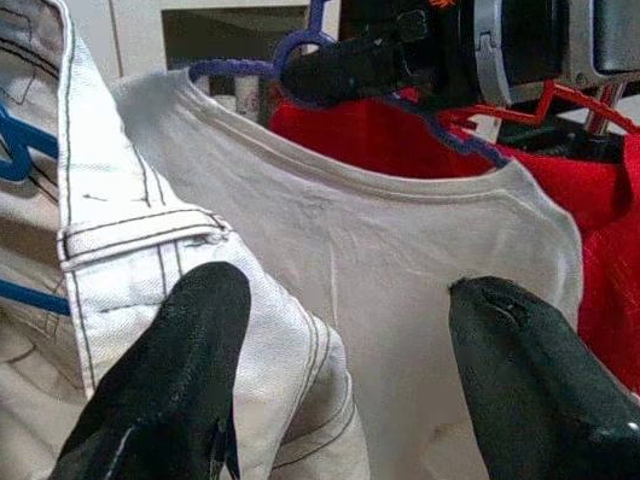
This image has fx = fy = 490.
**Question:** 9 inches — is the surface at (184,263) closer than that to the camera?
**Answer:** Yes.

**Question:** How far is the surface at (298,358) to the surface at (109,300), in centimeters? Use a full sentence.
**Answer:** The surface at (298,358) and the surface at (109,300) are 5.2 centimeters apart.

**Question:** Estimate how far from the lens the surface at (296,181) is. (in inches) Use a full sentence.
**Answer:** Along the camera's viewing axis, the surface at (296,181) is 12.3 inches out.

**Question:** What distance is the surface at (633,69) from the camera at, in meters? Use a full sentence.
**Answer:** Relative to the camera, the surface at (633,69) sits at a depth of 0.178 meters.

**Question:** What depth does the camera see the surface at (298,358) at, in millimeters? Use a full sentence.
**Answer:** The camera sees the surface at (298,358) at a depth of 131 millimeters.

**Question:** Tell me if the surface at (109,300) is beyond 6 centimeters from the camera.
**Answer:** Yes.

